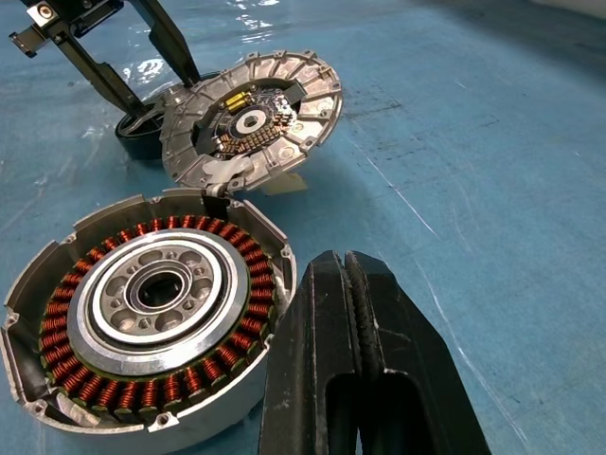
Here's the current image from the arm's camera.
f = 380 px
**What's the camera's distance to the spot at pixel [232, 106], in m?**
approx. 0.192 meters

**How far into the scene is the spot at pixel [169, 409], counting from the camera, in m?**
approx. 0.106 meters

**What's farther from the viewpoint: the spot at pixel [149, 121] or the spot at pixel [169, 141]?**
the spot at pixel [149, 121]

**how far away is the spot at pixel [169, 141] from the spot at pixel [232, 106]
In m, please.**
approx. 0.037 meters

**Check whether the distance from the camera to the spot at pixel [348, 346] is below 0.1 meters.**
yes

